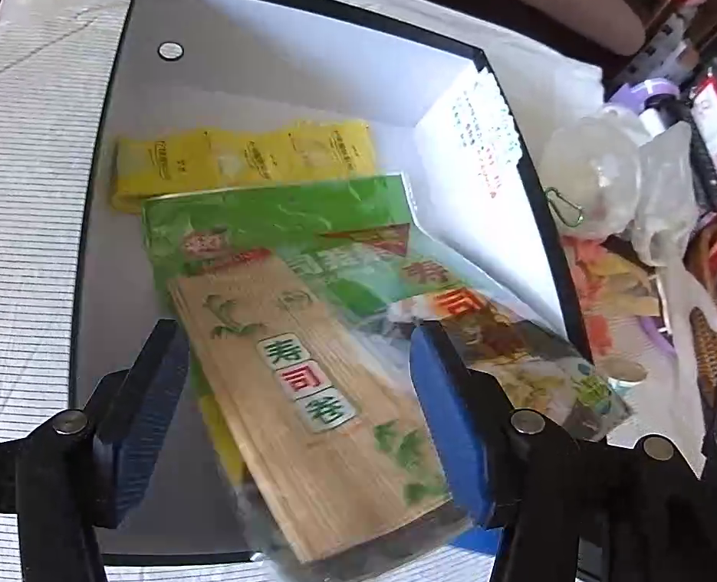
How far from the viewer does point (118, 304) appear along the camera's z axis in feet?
0.82

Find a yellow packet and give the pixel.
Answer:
(240,159)

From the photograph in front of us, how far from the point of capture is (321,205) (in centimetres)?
32.7

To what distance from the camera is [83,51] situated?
29.4 cm

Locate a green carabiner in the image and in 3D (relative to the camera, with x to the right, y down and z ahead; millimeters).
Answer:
(570, 205), at (189, -68, 386)

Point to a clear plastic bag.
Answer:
(600, 167)

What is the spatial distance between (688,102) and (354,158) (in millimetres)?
608

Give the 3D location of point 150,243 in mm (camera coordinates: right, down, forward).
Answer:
(-127, -27, 269)

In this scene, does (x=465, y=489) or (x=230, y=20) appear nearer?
(x=465, y=489)

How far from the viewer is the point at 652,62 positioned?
1.69 m

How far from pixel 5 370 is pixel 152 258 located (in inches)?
4.52

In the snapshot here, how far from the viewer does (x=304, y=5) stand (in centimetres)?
28.0

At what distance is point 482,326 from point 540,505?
0.20m

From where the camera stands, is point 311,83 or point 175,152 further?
point 311,83

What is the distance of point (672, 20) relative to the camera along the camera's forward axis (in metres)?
1.51

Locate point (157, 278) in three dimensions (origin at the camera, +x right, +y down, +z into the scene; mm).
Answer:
(-117, -5, 260)

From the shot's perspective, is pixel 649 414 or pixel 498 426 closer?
pixel 498 426

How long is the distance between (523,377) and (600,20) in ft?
4.55

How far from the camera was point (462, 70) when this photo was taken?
0.36 meters

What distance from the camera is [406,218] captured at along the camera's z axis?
36.2 cm
